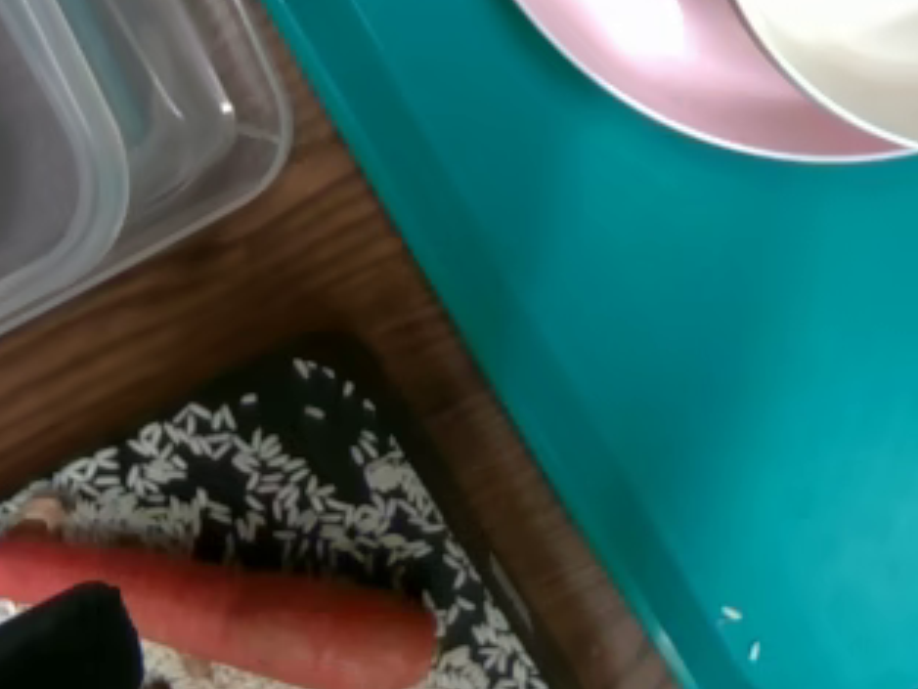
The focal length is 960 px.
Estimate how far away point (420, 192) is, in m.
0.238
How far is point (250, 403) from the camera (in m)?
0.257
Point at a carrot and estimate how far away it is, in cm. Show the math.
Position in the image: (338, 637)
Edges: (177, 648), (194, 564)
Size in the image = sqrt((194 - 177)**2 + (648 - 564)**2) = 86 px
Real size ~ 2.1 cm
Depth = focal length * real size / size in the image = 960 * 2.1 / 86 = 23.4 cm
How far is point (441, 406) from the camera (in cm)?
26.4
